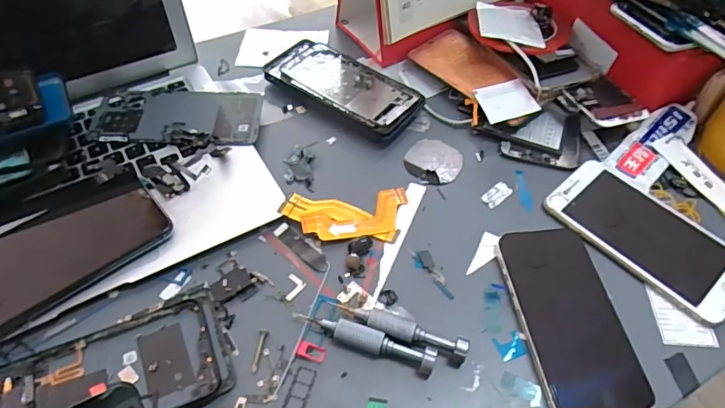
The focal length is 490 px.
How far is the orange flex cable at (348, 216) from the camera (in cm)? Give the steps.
Edge pixels: (278, 209), (407, 203)
Actual size across the line of sight ~ 11.0 cm
Size in pixels = sqrt((407 - 278)**2 + (209 - 203)**2) = 129 px
Depth = focal length * actual size / size in pixels = 490 * 11.0 / 129 = 41.8 cm
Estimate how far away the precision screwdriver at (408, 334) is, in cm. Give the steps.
Edge pixels: (329, 302), (463, 363)
Actual size across the line of sight ~ 10.5 cm
Size in pixels = sqrt((463 - 329)**2 + (363 - 302)**2) = 147 px
Depth = focal length * actual size / size in pixels = 490 * 10.5 / 147 = 35.0 cm
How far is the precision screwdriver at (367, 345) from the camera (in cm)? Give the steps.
Edge pixels: (293, 314), (434, 365)
Actual size across the line of sight ~ 10.6 cm
Size in pixels = sqrt((434 - 293)**2 + (365 - 314)**2) = 150 px
Depth = focal length * actual size / size in pixels = 490 * 10.6 / 150 = 34.6 cm
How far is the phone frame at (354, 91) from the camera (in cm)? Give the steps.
Edge pixels: (284, 52), (410, 123)
Actual size across the line of sight ~ 15.0 cm
Size in pixels = sqrt((410 - 284)**2 + (123 - 52)**2) = 145 px
Depth = focal length * actual size / size in pixels = 490 * 15.0 / 145 = 50.7 cm
